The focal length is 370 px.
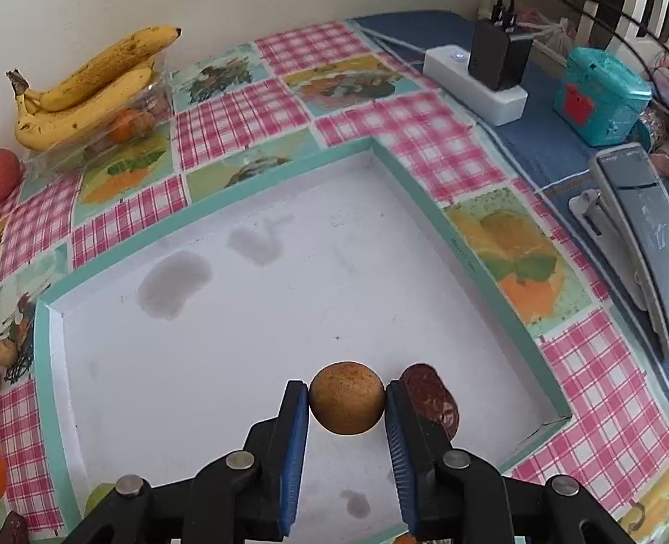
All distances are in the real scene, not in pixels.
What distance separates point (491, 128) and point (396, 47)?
0.614ft

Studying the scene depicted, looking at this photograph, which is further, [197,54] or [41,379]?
[197,54]

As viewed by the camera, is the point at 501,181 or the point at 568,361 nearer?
the point at 568,361

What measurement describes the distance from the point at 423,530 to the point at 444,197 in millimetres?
240

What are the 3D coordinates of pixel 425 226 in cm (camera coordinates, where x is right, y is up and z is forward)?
(6.1, 3.1, 23.8)

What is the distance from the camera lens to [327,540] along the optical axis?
0.508 ft

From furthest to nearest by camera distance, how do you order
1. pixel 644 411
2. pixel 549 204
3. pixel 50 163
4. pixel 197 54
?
1. pixel 197 54
2. pixel 50 163
3. pixel 549 204
4. pixel 644 411

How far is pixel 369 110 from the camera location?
0.308 meters

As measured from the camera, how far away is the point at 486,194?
261 millimetres

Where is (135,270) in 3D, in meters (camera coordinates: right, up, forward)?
(-0.152, 0.004, 0.249)

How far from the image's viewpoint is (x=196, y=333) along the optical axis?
22.1 cm

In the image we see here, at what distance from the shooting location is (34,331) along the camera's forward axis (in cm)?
19.9

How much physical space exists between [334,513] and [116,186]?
32.6cm

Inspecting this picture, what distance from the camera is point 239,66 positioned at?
39.7cm

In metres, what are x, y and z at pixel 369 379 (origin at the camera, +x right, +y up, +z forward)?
(0.011, -0.035, 0.115)

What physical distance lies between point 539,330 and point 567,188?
142 mm

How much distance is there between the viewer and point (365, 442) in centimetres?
18.1

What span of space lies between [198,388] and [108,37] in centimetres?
45.7

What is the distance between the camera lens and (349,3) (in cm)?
43.4

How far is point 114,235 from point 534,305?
1.081 ft

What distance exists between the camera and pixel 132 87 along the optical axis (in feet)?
0.993

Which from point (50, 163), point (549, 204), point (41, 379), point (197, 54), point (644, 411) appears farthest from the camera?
point (197, 54)

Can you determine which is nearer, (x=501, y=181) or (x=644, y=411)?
(x=644, y=411)
